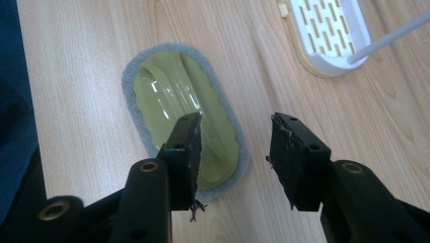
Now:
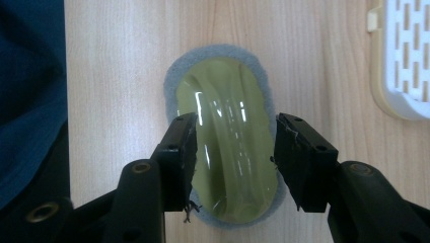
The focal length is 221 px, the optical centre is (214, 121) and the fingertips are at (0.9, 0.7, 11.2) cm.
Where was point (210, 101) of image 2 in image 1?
[164, 88]
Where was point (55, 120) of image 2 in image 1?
[25, 153]
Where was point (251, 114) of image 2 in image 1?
[201, 94]
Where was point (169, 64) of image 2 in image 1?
[124, 68]
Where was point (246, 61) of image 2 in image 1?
[188, 52]
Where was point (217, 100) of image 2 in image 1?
[169, 86]
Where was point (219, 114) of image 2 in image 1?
[173, 99]
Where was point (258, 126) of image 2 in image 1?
[210, 103]
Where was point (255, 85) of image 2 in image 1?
[199, 70]
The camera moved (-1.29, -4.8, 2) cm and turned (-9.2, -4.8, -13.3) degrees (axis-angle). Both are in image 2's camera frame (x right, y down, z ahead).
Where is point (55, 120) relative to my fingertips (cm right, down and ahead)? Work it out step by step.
Same point in image 1: (25, 153)
Lens distortion: small
Without the rotation = (25, 153) rotated by (9.2, 4.8, 13.3) degrees = (56, 77)
Shift in y = 77 - 120 = -43 px
Pixels from centre = 77 - 121 = -44 px
Depth = (focal length * move down - pixels from centre * move ahead) / shift = (221 * (-4.8) - (-44) * 2) / (-43) = (-1060.8 - (-88)) / (-43) = -972.8 / (-43) = 22.6 cm
Right of the camera ~ -16.5 cm
Down from the camera ~ 0.0 cm
Offset = (right, down, depth) - fingertips = (-16.5, 0.0, 22.6) - (0.9, 0.7, 11.2) = (-17.4, -0.7, 11.4) cm
Would the fingertips close on that exact spot? no
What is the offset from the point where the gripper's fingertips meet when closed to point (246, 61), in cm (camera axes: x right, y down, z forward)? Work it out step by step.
Same point in image 1: (188, 52)
Lens distortion: small
Without the rotation = (188, 52) rotated by (9.2, 4.8, 13.3) degrees = (227, 9)
Shift in y = 9 - 61 = -52 px
Pixels from centre = 9 - 121 = -112 px
Depth = (focal length * move down - pixels from centre * move ahead) / shift = (221 * (-4.8) - (-112) * 2) / (-52) = (-1060.8 - (-224)) / (-52) = -836.8 / (-52) = 16.1 cm
Right of the camera = (x - centre x) * depth / focal length = (246 - 214) * 16.1 / 221 = 2.3 cm
Down from the camera = (y - centre y) * depth / focal length = (61 - 121) * 16.1 / 221 = -4.4 cm
Offset = (right, down, depth) - fingertips = (2.3, -4.4, 16.1) - (0.9, 0.7, 11.2) = (1.4, -5.1, 4.9) cm
Would the fingertips close on that exact spot? no
